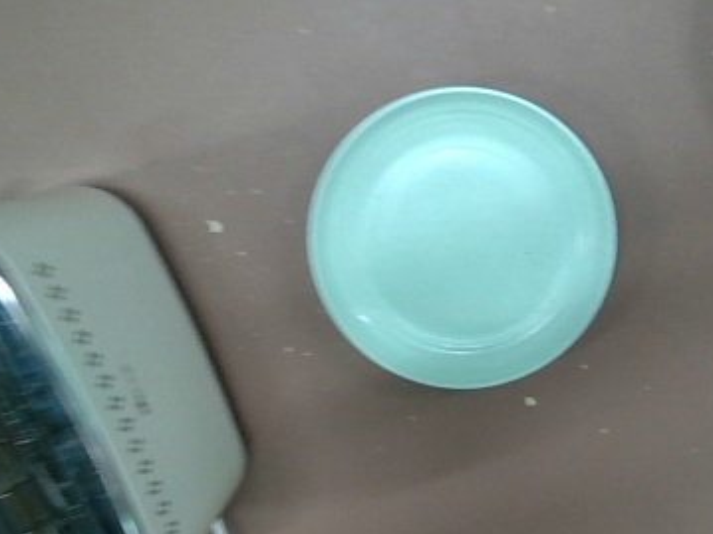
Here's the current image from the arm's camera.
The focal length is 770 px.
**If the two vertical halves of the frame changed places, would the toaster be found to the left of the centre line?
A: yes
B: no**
B: no

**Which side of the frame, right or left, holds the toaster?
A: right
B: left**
B: left

